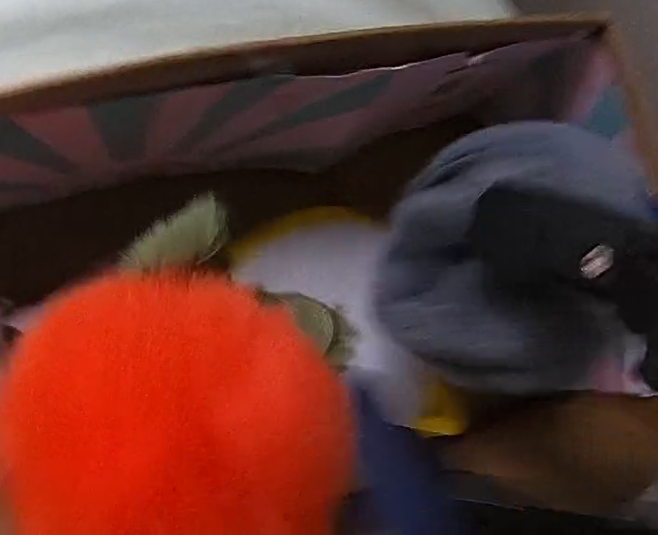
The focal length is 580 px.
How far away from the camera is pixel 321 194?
0.706 feet

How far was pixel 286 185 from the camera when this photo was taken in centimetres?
21.1

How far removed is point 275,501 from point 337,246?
12.7cm

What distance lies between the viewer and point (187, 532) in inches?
3.11

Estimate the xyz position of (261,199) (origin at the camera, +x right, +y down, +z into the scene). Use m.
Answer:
(-0.024, -0.025, 0.207)

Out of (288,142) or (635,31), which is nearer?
(288,142)

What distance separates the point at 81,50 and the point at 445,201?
14.4cm

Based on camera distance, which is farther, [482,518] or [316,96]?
[316,96]

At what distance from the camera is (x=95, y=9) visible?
194 millimetres

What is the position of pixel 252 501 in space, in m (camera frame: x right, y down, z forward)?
(-0.010, 0.036, 0.083)

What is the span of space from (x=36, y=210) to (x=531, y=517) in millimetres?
175

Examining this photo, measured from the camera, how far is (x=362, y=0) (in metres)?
0.23

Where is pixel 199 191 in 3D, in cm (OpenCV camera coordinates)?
(-4.6, -2.7, 19.9)

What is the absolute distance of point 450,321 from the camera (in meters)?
0.17

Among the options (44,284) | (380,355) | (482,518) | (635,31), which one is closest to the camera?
(482,518)

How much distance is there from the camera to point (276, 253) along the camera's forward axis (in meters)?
0.20

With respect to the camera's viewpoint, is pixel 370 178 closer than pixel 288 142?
No

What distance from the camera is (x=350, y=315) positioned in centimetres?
20.3

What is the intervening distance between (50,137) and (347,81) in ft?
0.26

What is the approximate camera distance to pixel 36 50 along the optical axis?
0.610ft

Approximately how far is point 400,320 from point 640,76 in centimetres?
32.8

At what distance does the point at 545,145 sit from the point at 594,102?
0.04 meters

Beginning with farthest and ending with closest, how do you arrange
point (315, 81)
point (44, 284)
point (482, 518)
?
point (44, 284) → point (315, 81) → point (482, 518)
